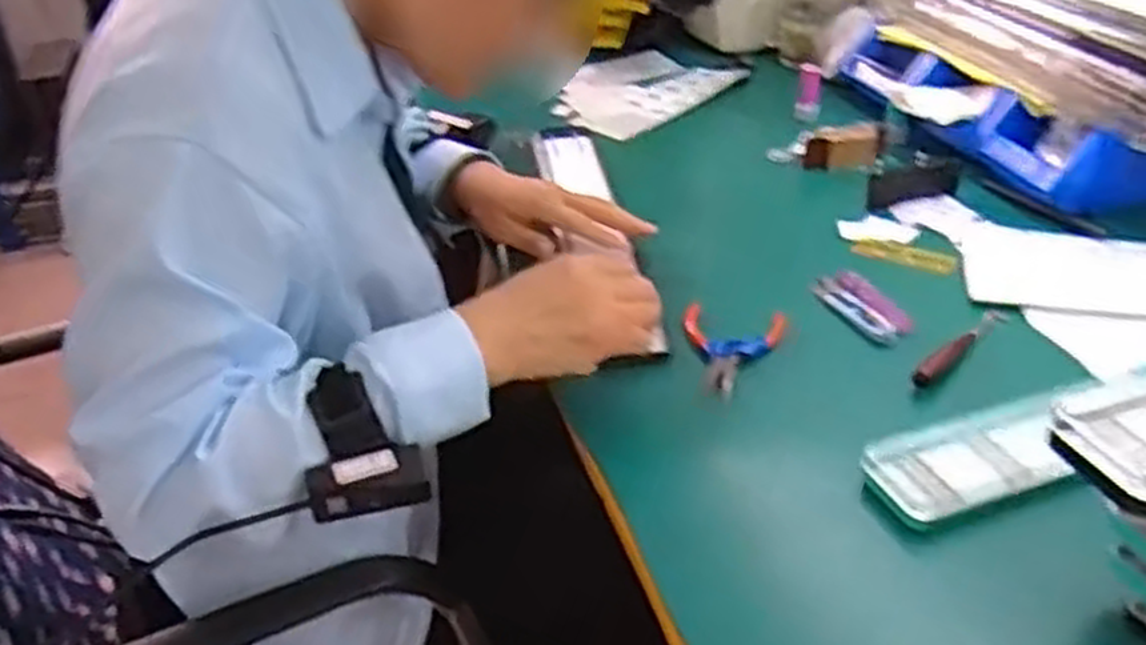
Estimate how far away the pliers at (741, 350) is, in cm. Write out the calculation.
Edges: (682, 325), (787, 325)
True size parallel to the image plane ≈ 7.7 cm
Size in pixels = 787 - 682 = 105 px
Focal length ≈ 1010 px
Depth = focal length * true size / size in pixels = 1010 * 7.7 / 105 = 74.1 cm
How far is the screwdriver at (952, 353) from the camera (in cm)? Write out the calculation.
Edges: (914, 385), (1000, 312)
True size parallel to the image plane ≈ 8.2 cm
Size in pixels = sqrt((1000 - 914)^2 + (385 - 312)^2) = 113 px
Depth = focal length * true size / size in pixels = 1010 * 8.2 / 113 = 73.3 cm
